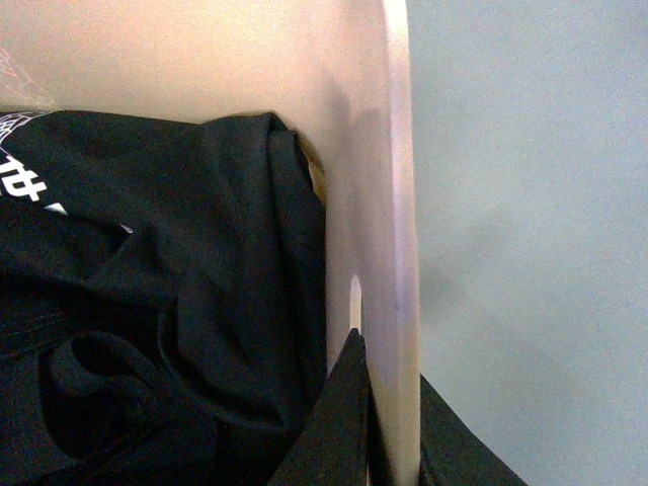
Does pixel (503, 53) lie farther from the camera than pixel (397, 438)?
Yes.
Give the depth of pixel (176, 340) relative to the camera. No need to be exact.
204 mm.
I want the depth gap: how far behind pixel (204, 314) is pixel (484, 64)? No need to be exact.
137 mm.
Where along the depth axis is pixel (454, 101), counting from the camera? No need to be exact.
331 mm.
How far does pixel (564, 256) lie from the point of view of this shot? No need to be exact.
326 mm.
